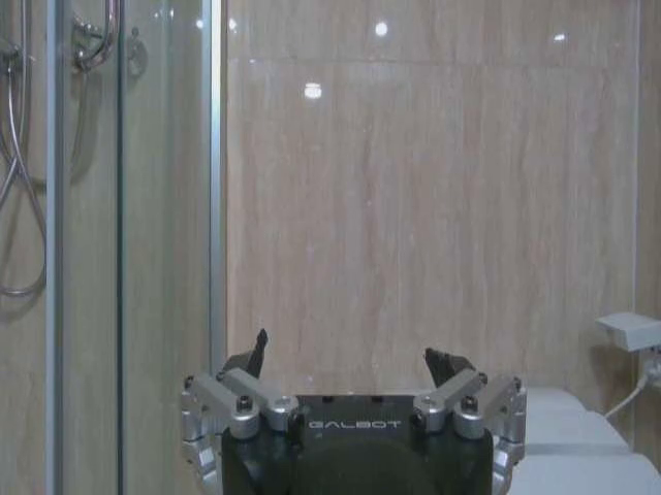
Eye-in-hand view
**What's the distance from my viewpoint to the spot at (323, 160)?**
31.6 inches

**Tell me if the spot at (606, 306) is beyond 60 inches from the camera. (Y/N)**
N

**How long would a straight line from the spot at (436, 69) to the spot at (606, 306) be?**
24.4 inches

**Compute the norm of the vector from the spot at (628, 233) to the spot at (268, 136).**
36.4 inches

